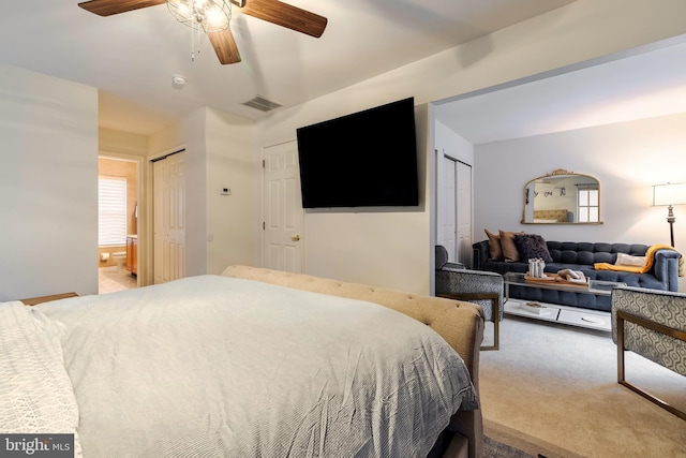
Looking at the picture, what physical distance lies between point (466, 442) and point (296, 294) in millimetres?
967

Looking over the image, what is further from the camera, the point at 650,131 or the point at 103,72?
the point at 650,131

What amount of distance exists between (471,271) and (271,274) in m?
2.08

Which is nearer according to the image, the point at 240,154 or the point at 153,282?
the point at 240,154

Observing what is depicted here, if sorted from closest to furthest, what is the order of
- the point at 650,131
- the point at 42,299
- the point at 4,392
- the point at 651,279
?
1. the point at 4,392
2. the point at 42,299
3. the point at 651,279
4. the point at 650,131

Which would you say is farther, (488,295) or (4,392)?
(488,295)

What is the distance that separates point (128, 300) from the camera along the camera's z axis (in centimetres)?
145

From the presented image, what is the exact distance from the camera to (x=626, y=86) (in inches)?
129

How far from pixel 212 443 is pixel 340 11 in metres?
2.35

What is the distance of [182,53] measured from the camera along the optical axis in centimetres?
247

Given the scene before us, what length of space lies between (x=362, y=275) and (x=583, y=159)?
4.44m

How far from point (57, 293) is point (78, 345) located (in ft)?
9.07

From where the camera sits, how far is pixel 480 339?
123 cm

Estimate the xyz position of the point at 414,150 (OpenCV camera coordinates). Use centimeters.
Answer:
(62, -68, 256)

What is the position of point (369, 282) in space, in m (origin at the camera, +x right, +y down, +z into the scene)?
(0.27, 0.55, 3.03)

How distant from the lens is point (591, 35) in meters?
1.89

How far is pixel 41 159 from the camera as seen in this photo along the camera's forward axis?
2.79 m

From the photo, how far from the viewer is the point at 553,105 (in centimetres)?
382

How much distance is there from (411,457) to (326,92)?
3244mm

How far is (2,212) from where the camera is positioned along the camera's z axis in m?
2.61

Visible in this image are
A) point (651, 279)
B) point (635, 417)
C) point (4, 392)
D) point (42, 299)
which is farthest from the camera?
point (651, 279)

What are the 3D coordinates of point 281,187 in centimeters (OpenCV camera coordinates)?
(-80, -54, 382)

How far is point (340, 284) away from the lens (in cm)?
167
